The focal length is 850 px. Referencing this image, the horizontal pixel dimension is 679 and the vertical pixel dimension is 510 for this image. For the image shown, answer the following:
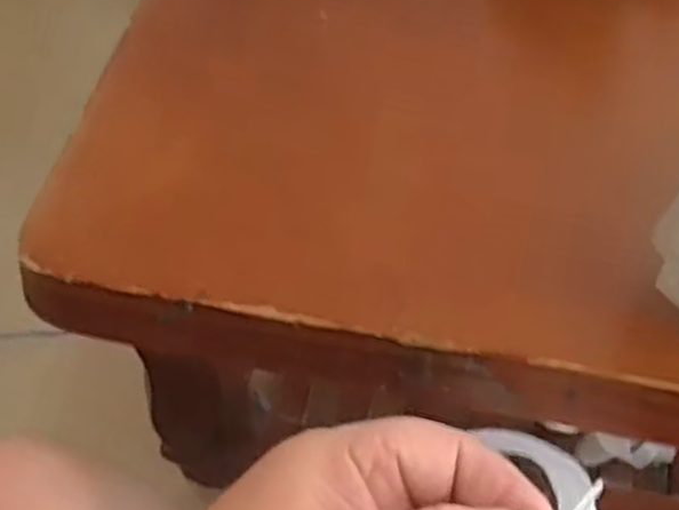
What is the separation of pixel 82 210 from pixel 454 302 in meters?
0.213

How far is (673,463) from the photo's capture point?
72.7 cm

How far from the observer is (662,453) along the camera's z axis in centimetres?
71.6

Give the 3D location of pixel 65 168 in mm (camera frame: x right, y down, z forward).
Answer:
(-158, -50, 487)

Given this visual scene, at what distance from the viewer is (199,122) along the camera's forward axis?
1.687 feet

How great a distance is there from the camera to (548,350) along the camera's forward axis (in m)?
0.424

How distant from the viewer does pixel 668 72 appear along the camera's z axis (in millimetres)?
549

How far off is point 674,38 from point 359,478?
1.480 feet

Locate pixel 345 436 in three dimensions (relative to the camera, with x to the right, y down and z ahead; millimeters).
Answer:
(2, 48, 228)

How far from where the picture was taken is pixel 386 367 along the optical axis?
444 millimetres

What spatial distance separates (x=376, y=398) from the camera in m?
0.458

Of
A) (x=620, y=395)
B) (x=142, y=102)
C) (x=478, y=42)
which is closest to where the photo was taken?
(x=620, y=395)

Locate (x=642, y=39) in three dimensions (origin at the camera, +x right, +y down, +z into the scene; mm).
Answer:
(204, -145, 563)

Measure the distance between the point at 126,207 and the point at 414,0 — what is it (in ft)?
0.799

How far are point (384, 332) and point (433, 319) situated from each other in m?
0.026

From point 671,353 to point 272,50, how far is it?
30.0 centimetres

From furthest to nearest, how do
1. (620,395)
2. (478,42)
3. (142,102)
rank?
(478,42)
(142,102)
(620,395)

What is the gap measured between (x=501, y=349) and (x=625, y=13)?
0.286 metres

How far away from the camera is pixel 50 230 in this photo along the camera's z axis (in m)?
0.469

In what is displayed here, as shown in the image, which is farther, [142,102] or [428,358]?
[142,102]

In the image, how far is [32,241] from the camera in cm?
46.5
